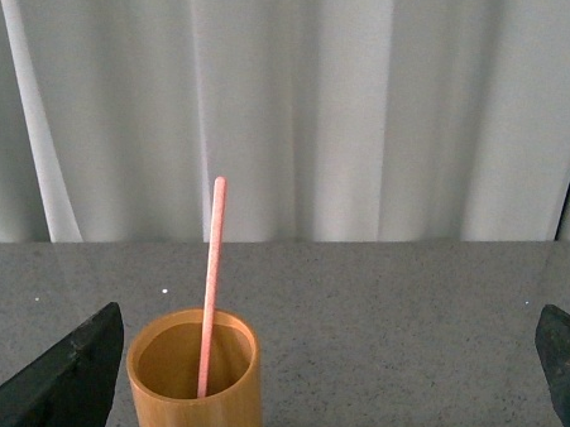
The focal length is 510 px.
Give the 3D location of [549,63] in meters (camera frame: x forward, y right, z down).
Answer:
(0.526, 0.278, -0.158)

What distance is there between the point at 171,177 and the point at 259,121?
0.154 m

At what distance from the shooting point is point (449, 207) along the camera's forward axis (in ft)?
2.116

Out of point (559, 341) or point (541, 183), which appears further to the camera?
point (541, 183)

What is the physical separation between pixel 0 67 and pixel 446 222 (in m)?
0.572

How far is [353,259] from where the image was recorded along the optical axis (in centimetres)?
61.1

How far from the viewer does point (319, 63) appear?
546mm

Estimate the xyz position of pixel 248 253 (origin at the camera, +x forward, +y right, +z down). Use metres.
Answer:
(0.624, -0.045, 0.049)

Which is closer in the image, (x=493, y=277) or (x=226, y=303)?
(x=226, y=303)

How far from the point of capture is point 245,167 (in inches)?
23.38

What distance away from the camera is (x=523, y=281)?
1.882 ft

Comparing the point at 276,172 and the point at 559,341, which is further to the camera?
the point at 276,172

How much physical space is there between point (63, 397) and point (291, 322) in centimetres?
44.9

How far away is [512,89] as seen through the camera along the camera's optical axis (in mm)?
545

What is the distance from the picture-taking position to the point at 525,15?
1.655 feet

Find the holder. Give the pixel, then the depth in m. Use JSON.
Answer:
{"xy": [196, 413], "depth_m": 0.276}

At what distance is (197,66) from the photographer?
1.705 ft

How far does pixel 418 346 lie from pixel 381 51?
29.6cm
